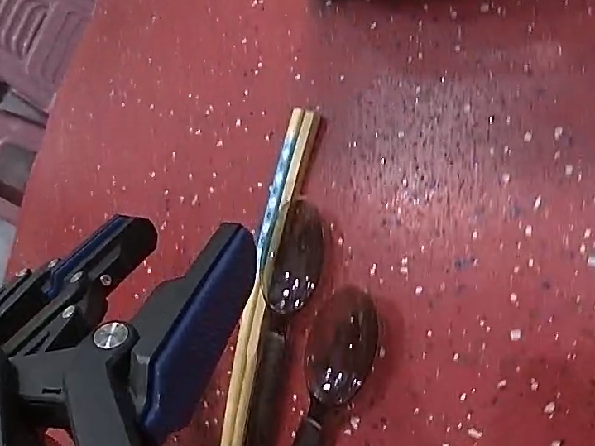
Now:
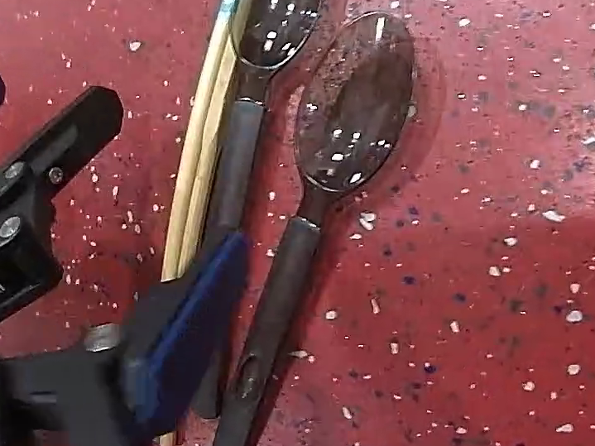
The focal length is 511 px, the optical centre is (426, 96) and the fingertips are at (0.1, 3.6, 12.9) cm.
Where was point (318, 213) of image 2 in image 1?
[320, 416]
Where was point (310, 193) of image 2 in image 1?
[314, 404]
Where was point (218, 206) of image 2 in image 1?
[257, 404]
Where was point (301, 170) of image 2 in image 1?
[308, 386]
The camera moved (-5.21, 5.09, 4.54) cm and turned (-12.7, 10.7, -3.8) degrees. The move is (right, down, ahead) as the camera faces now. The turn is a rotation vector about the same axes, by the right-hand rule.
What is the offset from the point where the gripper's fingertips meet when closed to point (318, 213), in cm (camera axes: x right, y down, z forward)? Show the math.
Match in image 1: (320, 416)
Lens distortion: too large to triangulate
Estimated depth ≈ 13.7 cm
Right of the camera ≈ -3.0 cm
Down from the camera ≈ 3.3 cm
From the fingertips = (right, down, depth) − fingertips = (-3.0, 3.3, 13.7) − (0.1, 3.6, 12.9) = (-3.1, -0.3, 0.8) cm
If I closed now, would that point be between the fingertips? maybe
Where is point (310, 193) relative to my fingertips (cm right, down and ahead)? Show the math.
Match in image 1: (314, 404)
Lens distortion: too large to triangulate
Estimated depth ≈ 13.7 cm
Right of the camera = (x − centre x) × depth ÷ focal length = (310 − 426) × 13.7 ÷ 511 = -3.1 cm
Down from the camera = (y − centre y) × depth ÷ focal length = (193 − 96) × 13.7 ÷ 511 = 2.6 cm
From the fingertips = (right, down, depth) − fingertips = (-3.1, 2.6, 13.7) − (0.1, 3.6, 12.9) = (-3.2, -1.0, 0.8) cm
If I closed now, would that point be between the fingertips? maybe
